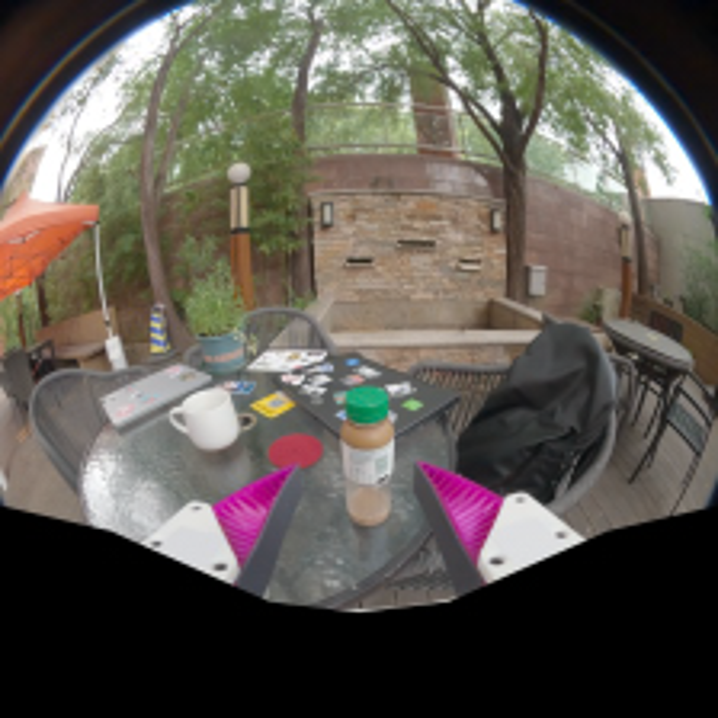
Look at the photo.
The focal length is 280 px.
Q: Suppose a gust pushed the white cup leftward in the camera's view. Would that bring it nearer to the small bottle seen at (x=367, y=431) side to side?
A: No.
Q: If the small bottle seen at (x=367, y=431) were nudged slightly rightward in the image, would it get farther sideways from the white cup?
A: Yes.
Q: If this scene were split into depth-ordered layers for compositing, would the layer for the small bottle seen at (x=367, y=431) sit above the layer for the white cup?
A: Yes.
